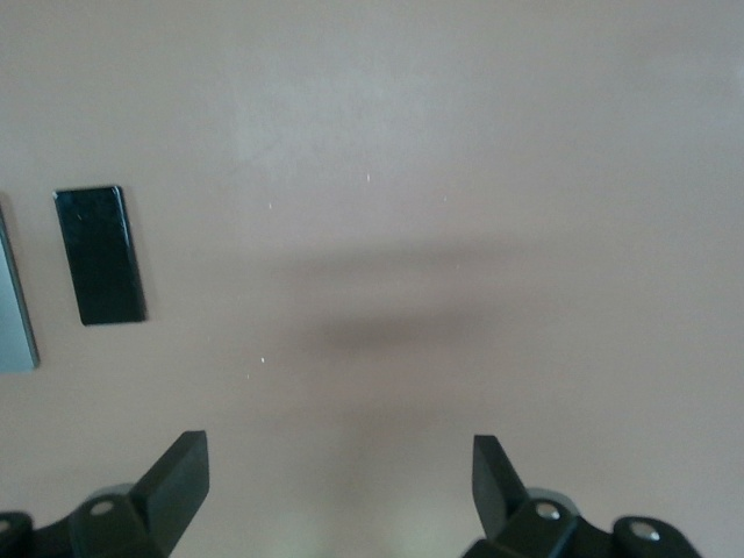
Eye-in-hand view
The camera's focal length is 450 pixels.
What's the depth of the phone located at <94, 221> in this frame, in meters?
0.501 m or so.
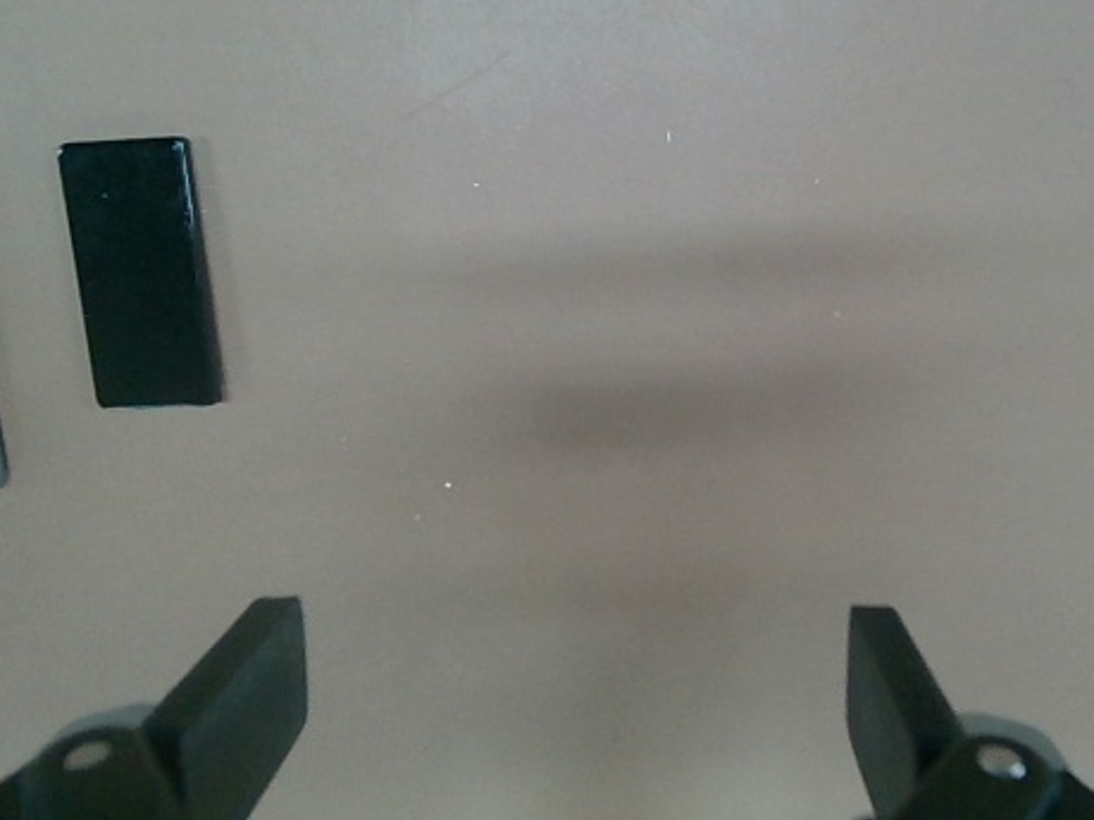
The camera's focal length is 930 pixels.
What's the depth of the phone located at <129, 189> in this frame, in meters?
0.526 m or so.
